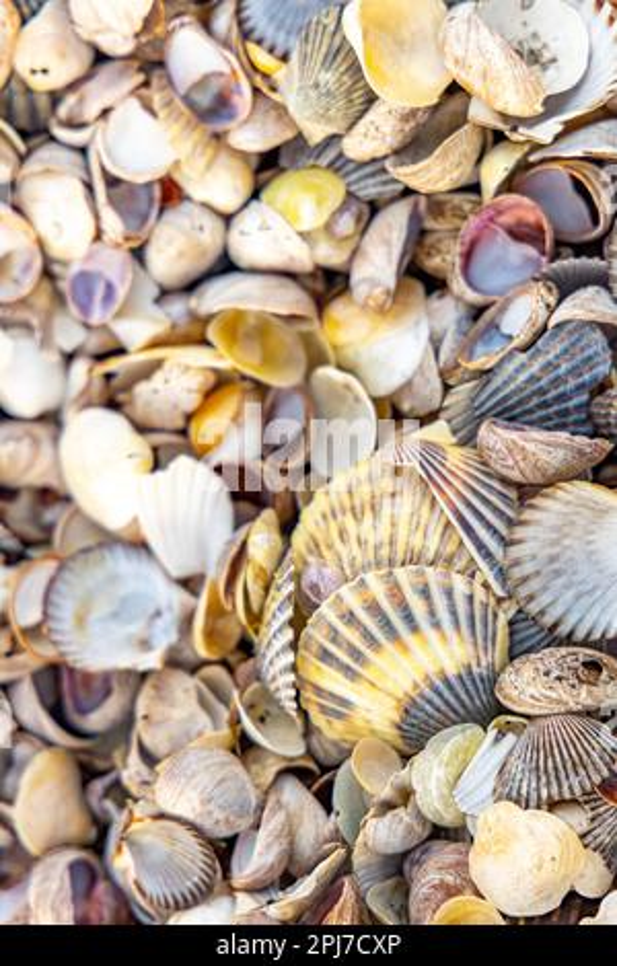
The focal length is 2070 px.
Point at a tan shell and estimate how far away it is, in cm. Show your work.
Pixel: (525, 860)
Edge pixels: (478, 823), (566, 893)
Span in the image = √((566 - 478)² + (893 - 823)²) = 112 px
True span ≈ 2.4 cm
Depth = focal length × true span / span in the image = 2070 × 2.4 / 112 = 44.4 cm
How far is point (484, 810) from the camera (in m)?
0.457
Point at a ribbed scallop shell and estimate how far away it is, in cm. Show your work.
Pixel: (402, 656)
Edge pixels: (301, 689), (506, 625)
Span in the image = √((506 - 301)² + (689 - 625)²) = 215 px
True span ≈ 5.0 cm
Depth = focal length × true span / span in the image = 2070 × 5.0 / 215 = 48.1 cm
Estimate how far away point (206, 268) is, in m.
0.533
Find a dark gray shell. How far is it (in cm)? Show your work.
Pixel: (537, 385)
Edge pixels: (449, 422), (609, 354)
Span in the image = √((609 - 449)² + (422 - 354)²) = 174 px
True span ≈ 4.1 cm
Depth = focal length × true span / span in the image = 2070 × 4.1 / 174 = 48.8 cm
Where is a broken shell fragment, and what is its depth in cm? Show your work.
Pixel: (112, 609)
Edge pixels: (48, 592), (177, 627)
Span in the image = √((177 - 48)² + (627 - 592)²) = 134 px
True span ≈ 3.5 cm
Depth = focal length × true span / span in the image = 2070 × 3.5 / 134 = 54.1 cm
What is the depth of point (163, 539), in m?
0.533
